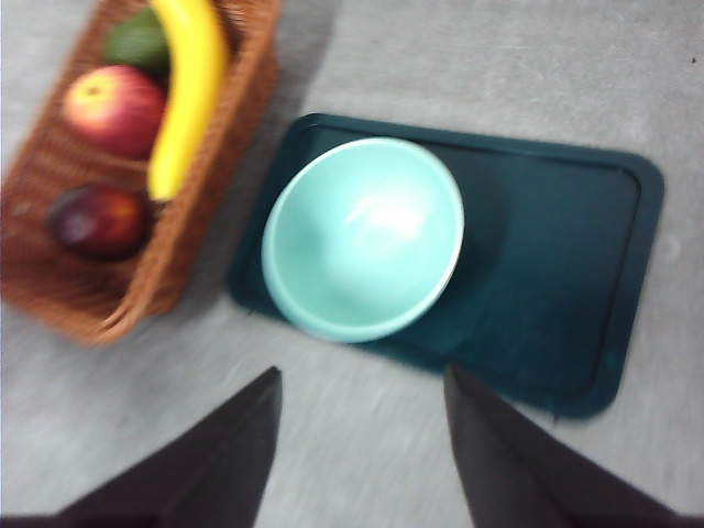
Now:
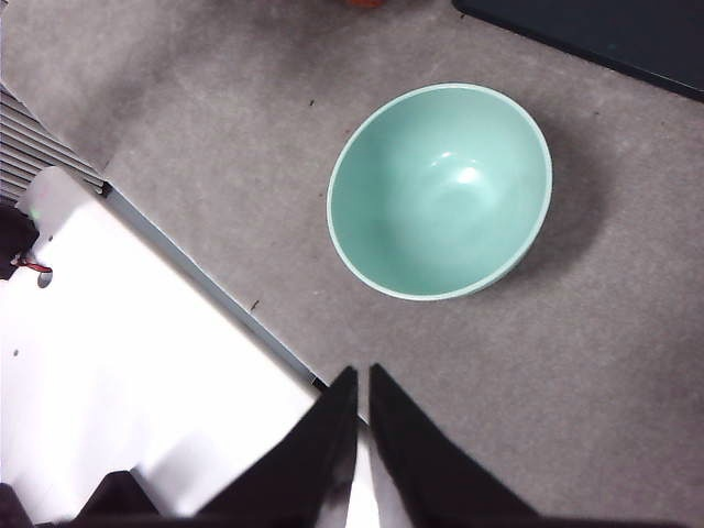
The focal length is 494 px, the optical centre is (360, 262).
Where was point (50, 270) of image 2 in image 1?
out of view
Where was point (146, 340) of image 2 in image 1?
out of view
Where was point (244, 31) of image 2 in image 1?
[46, 347]
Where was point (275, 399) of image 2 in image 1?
out of view
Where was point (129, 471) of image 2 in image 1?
out of view
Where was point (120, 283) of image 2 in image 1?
out of view
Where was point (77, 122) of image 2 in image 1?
out of view
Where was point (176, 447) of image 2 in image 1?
out of view
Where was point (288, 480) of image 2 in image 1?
on the gripper
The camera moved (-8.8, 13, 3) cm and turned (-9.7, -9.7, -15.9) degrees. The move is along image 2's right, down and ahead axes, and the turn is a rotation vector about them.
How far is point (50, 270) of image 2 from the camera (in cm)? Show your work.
Same point in image 1: out of view, so can't triangulate
Estimated depth ≈ 44.0 cm
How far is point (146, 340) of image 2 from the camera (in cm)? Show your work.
Same point in image 1: out of view, so can't triangulate
Estimated depth ≈ 37.5 cm
